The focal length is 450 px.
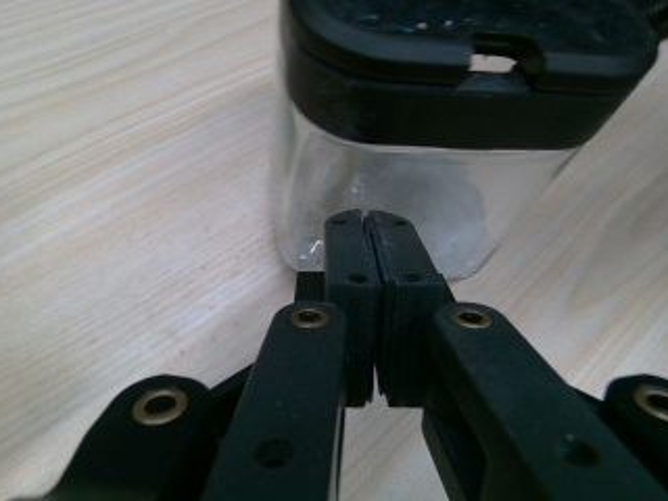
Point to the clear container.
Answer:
[393,199]

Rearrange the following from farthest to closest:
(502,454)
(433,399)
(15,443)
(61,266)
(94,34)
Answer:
(94,34)
(61,266)
(15,443)
(433,399)
(502,454)

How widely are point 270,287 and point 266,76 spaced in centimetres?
10.4

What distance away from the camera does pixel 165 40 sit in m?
0.204

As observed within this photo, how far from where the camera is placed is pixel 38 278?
138 mm

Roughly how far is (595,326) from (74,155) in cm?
19.4

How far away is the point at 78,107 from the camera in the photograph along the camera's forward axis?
0.577 feet

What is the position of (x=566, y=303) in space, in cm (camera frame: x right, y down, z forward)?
(8.2, 1.9, 15.9)

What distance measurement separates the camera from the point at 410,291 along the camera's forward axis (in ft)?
0.256

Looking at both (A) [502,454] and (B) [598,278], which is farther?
(B) [598,278]

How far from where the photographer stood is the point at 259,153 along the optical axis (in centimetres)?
17.6

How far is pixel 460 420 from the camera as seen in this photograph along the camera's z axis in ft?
0.229

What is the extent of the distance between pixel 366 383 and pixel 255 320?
66 millimetres

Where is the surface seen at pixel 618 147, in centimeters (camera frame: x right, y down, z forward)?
(13.1, -4.8, 20.8)

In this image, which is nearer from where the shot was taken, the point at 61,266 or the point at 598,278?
the point at 61,266

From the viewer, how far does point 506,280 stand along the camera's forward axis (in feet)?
0.524

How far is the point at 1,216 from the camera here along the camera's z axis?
0.481 ft

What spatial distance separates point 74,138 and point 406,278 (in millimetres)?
147
